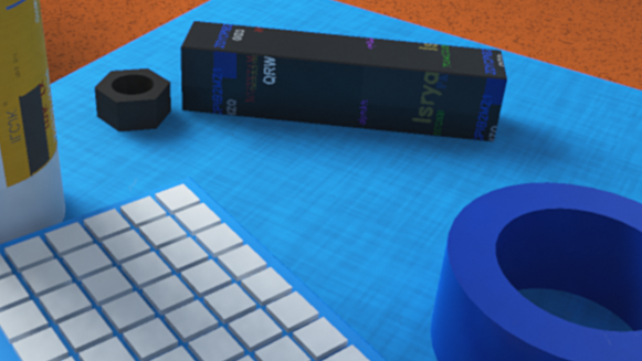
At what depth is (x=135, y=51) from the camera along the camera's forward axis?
57.7 centimetres

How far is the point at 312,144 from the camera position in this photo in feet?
1.629

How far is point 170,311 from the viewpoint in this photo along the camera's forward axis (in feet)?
1.167

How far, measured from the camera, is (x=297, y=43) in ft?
1.658

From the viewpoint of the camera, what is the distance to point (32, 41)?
1.174ft

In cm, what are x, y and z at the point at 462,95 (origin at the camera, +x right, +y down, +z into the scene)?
(8.3, -5.0, 49.5)

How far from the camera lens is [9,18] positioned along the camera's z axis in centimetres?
33.9

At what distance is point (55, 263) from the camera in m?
0.371

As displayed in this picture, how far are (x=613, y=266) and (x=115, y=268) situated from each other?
0.223 meters

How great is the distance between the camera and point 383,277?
1.327ft

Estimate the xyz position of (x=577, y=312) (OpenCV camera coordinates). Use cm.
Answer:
(11.8, 6.1, 39.4)

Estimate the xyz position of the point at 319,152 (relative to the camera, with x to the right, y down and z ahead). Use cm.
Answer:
(-0.1, -1.6, 48.9)

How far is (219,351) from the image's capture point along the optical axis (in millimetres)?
336
